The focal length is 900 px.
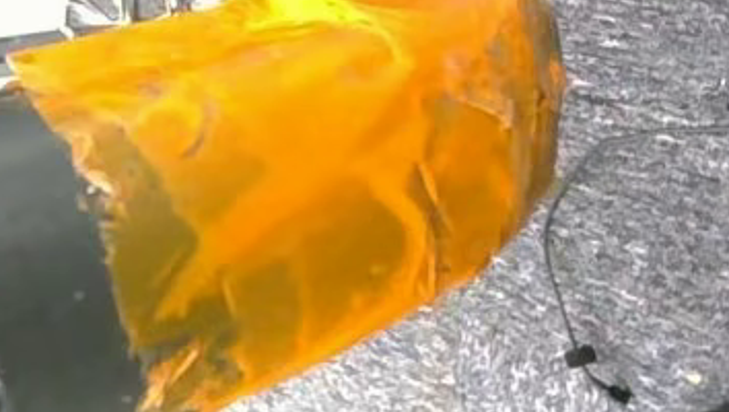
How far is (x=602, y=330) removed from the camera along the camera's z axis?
646 millimetres

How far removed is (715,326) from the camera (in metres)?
0.583

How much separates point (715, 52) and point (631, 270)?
160mm

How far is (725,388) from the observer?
59.0 cm

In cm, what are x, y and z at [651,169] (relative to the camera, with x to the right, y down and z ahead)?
(18.4, -2.5, 58.6)

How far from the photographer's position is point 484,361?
738 mm

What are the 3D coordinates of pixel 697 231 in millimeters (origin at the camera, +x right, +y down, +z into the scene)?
(207, 15, 574)

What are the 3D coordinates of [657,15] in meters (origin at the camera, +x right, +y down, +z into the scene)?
(0.182, -0.119, 0.554)

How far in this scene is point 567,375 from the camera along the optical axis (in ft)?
2.228

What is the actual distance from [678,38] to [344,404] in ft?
1.610

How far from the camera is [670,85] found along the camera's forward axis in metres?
0.561

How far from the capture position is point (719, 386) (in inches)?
23.34

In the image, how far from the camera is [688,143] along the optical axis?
56.2cm

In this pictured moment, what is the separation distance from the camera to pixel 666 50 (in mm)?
556
